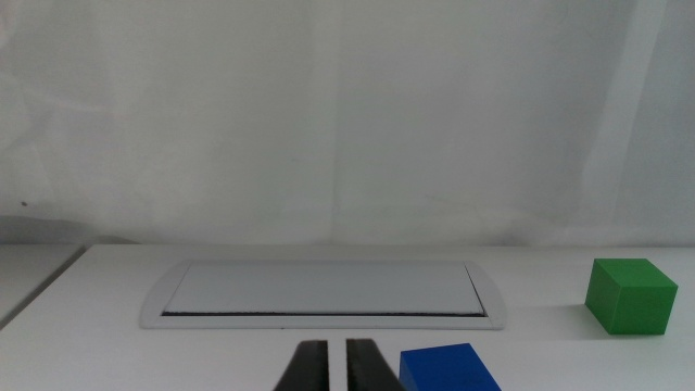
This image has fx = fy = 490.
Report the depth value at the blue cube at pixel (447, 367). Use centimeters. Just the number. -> 31.4
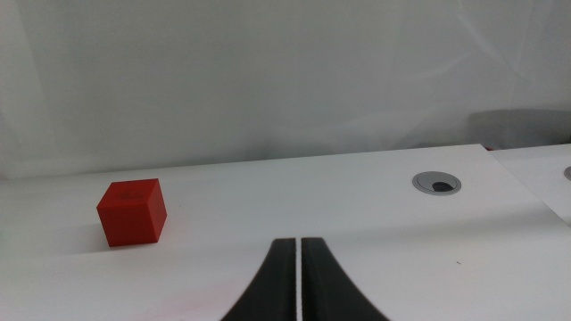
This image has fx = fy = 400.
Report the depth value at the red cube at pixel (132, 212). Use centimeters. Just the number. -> 40.8
